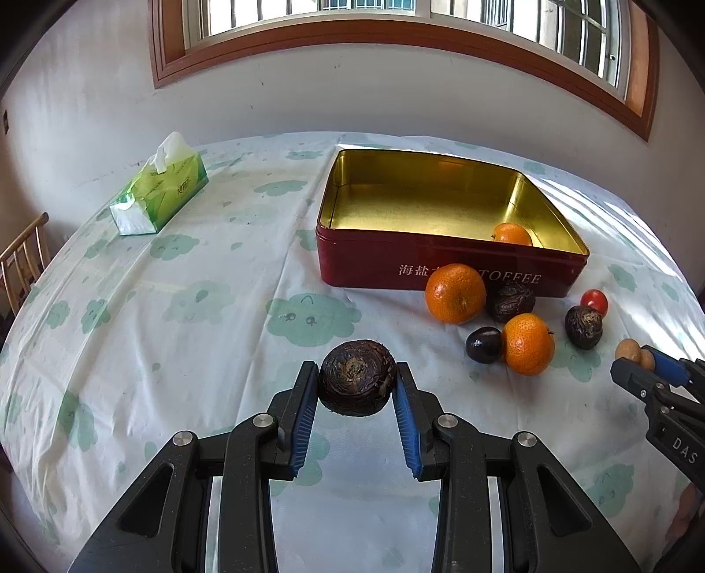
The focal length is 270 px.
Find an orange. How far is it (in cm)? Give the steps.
Pixel: (456, 293)
Edges: (446, 265), (464, 322)
Span in pixels = sqrt((464 - 446)^2 + (322 - 265)^2) = 60 px
Physical span ≈ 3.9 cm
Depth = focal length * physical span / span in pixels = 270 * 3.9 / 60 = 17.6 cm
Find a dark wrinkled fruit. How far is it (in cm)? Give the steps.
Pixel: (358, 373)
Edges: (356, 340), (356, 415)
Span in pixels = 415 - 340 = 75 px
Physical span ≈ 3.3 cm
Depth = focal length * physical span / span in pixels = 270 * 3.3 / 75 = 11.9 cm
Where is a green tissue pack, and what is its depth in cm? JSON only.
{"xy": [172, 176], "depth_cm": 27.7}
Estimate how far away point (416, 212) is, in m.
0.28
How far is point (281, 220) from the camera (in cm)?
26.8
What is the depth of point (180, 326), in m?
0.18
